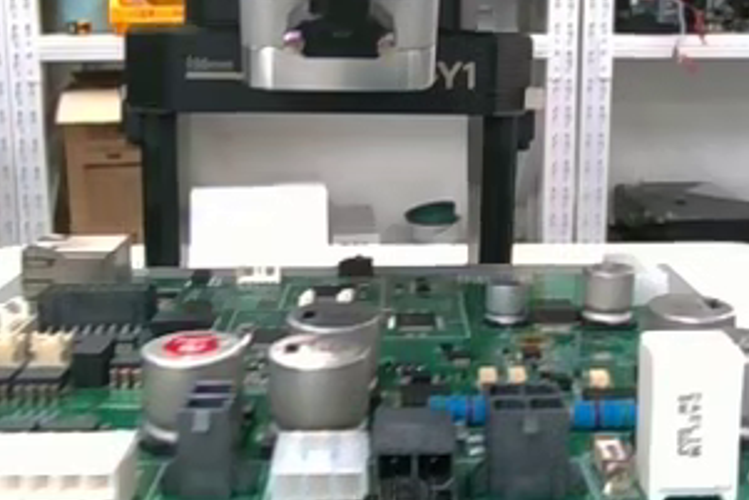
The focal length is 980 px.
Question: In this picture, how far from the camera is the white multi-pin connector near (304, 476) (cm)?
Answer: 14.9 centimeters.

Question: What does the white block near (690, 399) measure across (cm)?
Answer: That'd be about 1.7 centimeters.

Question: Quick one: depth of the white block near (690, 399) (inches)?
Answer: It's about 6.7 inches away.

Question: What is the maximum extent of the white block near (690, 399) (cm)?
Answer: 2.8 centimeters end to end.

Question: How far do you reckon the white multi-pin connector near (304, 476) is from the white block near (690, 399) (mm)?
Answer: About 68 millimeters, straight-line.

